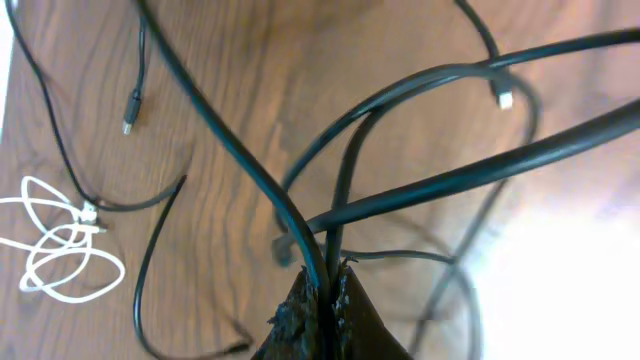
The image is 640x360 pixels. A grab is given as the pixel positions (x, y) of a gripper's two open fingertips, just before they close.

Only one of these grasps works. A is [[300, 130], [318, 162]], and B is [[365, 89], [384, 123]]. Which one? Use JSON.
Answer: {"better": "B", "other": "slips"}

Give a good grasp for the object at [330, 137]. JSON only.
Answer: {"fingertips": [[370, 79], [391, 123]]}

